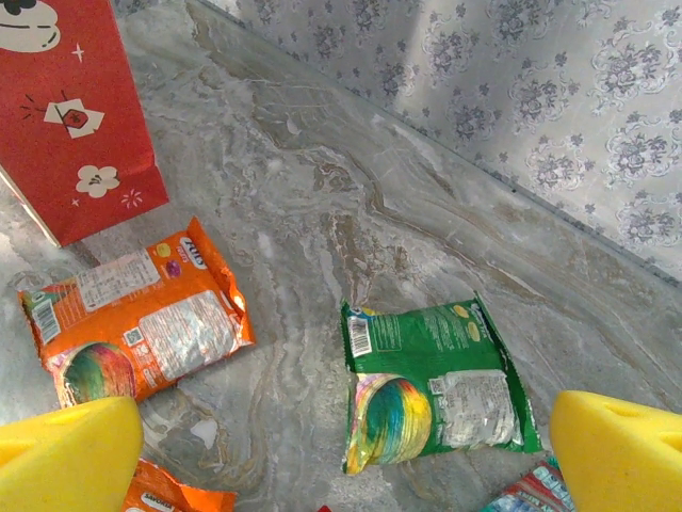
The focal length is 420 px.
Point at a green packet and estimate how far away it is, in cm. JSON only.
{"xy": [437, 388], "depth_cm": 31.2}
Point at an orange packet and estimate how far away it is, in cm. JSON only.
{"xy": [135, 322], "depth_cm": 32.3}
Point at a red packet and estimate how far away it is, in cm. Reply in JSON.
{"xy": [77, 152], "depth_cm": 33.2}
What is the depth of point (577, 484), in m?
0.085
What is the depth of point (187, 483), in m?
0.297
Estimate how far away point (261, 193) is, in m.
0.453
